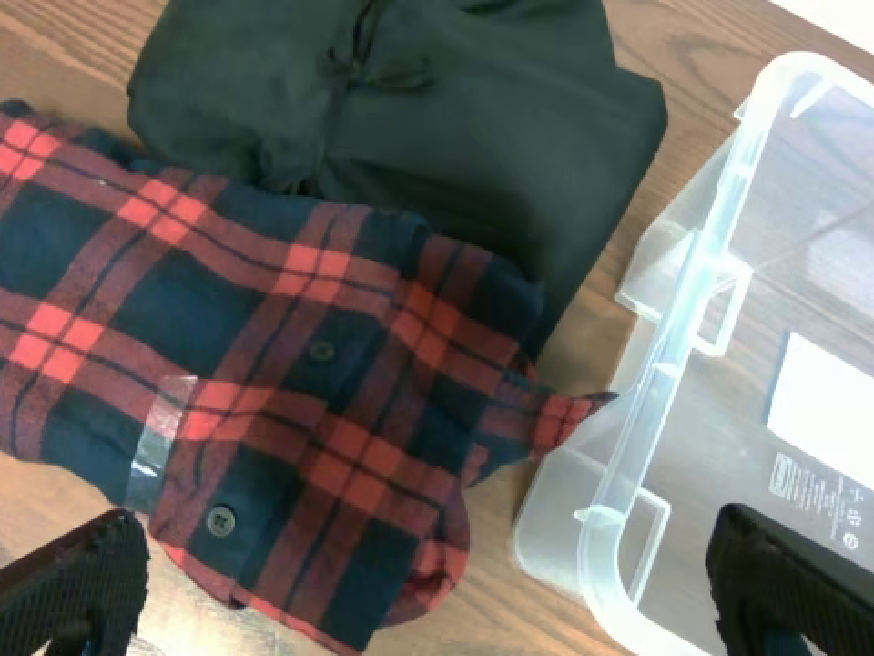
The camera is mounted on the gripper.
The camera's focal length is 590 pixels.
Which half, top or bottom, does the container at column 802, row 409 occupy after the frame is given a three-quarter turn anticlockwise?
bottom
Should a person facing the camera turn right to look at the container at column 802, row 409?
no
